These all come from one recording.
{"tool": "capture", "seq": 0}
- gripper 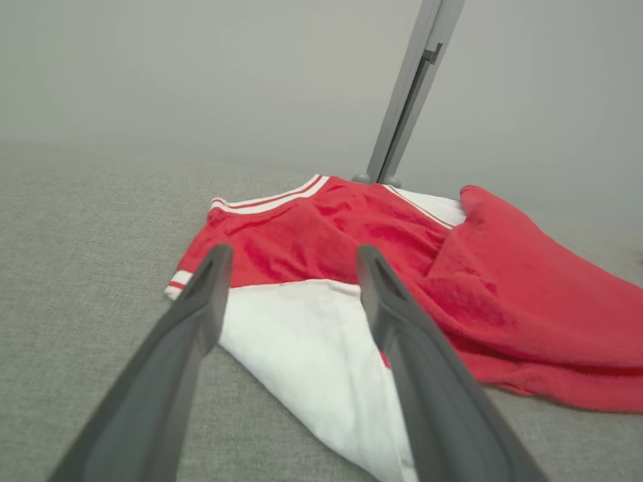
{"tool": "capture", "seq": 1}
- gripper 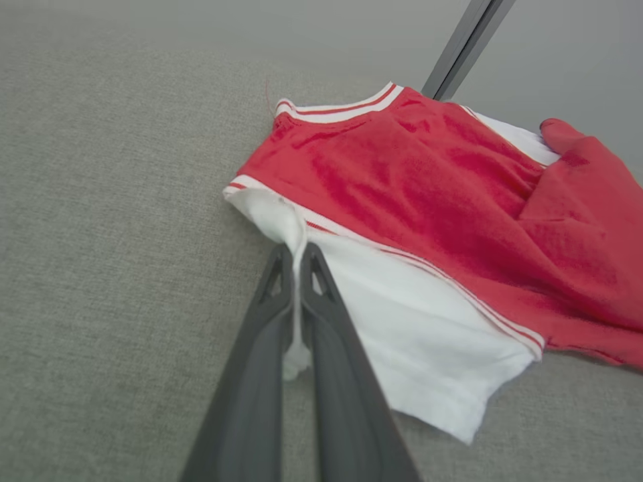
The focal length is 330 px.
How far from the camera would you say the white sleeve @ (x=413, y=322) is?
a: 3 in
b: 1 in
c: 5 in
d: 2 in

c

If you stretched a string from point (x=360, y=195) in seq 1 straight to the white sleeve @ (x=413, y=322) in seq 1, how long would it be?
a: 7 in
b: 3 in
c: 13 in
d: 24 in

b

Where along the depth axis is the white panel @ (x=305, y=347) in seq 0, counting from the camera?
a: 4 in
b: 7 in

b

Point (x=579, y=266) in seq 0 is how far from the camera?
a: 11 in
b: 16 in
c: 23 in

a

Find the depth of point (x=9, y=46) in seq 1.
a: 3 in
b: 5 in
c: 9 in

c

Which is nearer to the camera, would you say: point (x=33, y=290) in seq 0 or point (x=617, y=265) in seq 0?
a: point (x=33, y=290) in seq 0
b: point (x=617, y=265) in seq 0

a

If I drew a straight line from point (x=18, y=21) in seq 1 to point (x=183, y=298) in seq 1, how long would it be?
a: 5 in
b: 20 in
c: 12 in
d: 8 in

c

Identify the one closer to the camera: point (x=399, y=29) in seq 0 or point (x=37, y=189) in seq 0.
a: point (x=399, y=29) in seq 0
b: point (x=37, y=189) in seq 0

b

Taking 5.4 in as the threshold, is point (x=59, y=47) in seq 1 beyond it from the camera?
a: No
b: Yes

b

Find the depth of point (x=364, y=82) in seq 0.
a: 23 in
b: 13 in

a

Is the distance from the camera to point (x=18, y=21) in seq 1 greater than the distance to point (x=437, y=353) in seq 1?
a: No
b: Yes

b

